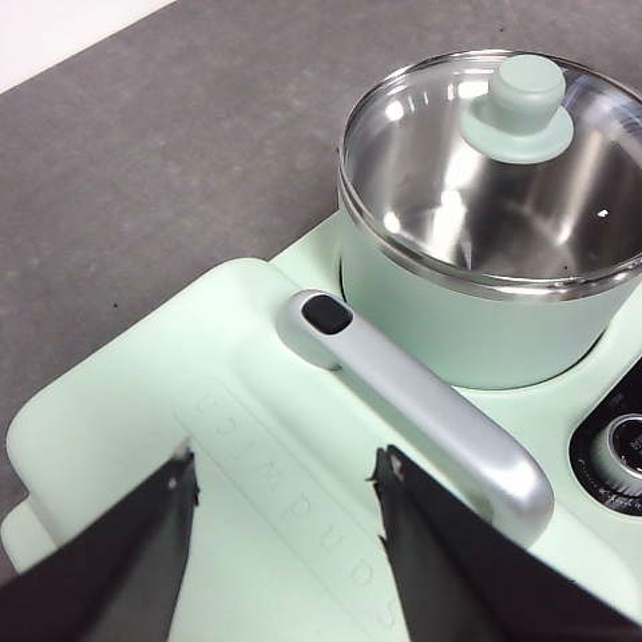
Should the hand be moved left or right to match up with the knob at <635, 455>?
right
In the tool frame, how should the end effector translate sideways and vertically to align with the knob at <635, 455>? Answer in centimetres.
15.8 to the right, 8.4 down
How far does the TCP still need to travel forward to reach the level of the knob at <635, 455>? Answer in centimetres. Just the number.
13.5
